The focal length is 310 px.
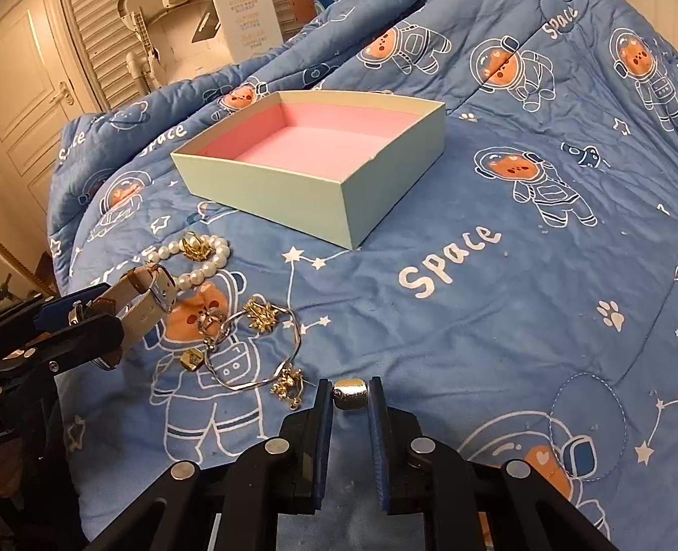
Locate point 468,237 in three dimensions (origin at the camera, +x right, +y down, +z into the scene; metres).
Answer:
(0.078, -0.025, 0.178)

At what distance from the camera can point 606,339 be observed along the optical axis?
0.118 m

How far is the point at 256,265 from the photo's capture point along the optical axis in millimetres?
192

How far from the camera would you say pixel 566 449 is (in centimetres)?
9.3

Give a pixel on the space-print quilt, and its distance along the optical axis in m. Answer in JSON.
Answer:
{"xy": [529, 295], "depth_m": 0.144}

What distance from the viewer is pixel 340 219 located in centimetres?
17.1

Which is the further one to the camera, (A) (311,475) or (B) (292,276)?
(B) (292,276)

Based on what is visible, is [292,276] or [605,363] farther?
[292,276]

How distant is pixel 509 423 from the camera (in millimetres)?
107

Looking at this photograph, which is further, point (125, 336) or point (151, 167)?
point (151, 167)

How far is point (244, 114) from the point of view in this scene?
291 millimetres

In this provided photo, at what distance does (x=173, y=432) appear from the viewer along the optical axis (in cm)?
12.2

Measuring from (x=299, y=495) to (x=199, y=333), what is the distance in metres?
0.128

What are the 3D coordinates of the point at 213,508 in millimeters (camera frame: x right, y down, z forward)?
(-33, 58, 58)

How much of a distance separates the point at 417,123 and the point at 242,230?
145 millimetres

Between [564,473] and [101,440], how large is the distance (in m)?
0.236

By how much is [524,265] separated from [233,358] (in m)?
0.169

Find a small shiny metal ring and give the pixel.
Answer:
[351, 394]

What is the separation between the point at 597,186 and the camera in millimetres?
196

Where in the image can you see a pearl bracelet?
(205, 269)
